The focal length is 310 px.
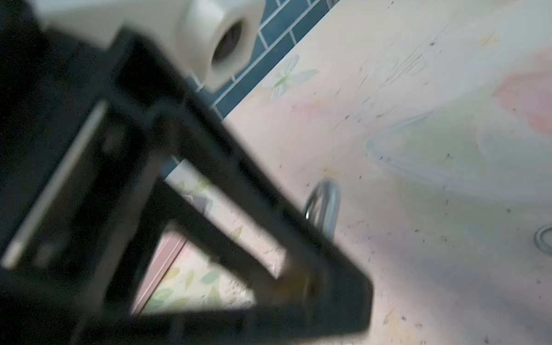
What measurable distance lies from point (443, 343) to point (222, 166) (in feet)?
0.700

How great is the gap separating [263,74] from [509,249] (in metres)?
0.550

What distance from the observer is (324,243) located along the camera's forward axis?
0.250ft

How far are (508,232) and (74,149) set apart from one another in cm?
27.7

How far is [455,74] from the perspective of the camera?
37.0 cm

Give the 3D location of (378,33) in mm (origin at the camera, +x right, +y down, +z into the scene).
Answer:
(153, -189, 506)

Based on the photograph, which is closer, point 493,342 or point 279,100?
point 493,342

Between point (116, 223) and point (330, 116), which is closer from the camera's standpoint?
point (116, 223)

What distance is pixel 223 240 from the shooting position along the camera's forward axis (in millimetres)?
110

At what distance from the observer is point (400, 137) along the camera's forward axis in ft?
1.134

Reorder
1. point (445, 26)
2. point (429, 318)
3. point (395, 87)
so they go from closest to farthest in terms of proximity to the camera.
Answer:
point (429, 318), point (395, 87), point (445, 26)

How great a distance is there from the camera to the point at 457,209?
26.3 cm

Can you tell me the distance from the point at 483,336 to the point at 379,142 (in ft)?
0.682

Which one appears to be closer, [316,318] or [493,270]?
[316,318]

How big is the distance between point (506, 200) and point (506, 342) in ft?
0.345

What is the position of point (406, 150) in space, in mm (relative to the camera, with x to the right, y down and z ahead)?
(133, -18, 331)

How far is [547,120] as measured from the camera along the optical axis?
0.280 meters

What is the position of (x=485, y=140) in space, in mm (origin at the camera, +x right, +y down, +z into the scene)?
(188, -25, 295)

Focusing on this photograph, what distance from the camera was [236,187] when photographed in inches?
2.82

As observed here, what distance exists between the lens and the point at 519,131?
0.285 metres

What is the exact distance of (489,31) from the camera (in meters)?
0.391

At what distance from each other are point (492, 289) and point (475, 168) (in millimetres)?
105

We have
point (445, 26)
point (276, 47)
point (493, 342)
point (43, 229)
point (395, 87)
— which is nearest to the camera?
point (43, 229)
